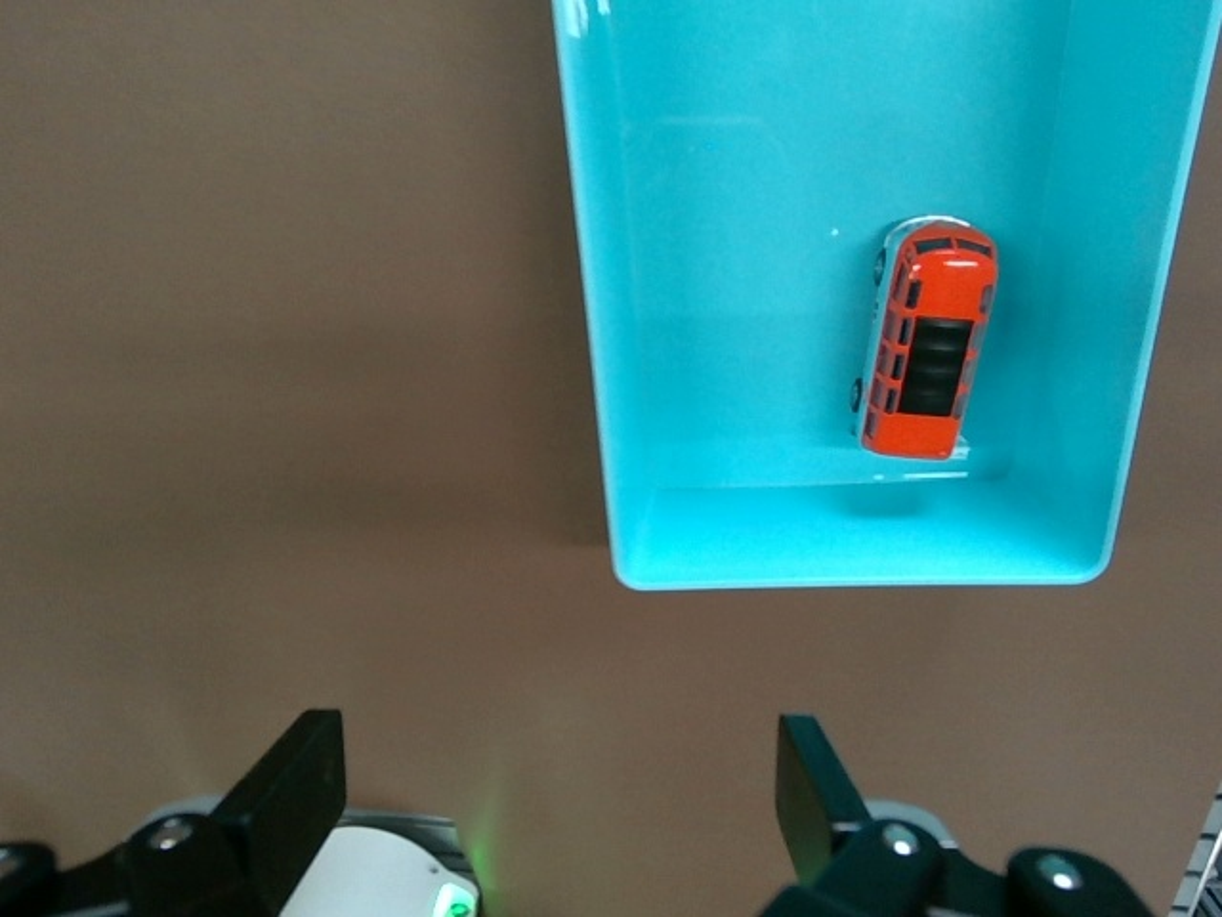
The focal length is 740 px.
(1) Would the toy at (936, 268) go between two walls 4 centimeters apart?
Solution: no
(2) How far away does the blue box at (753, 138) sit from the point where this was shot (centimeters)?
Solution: 38.5
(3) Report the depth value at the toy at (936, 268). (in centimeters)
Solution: 35.4
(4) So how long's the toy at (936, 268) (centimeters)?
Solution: 12.3
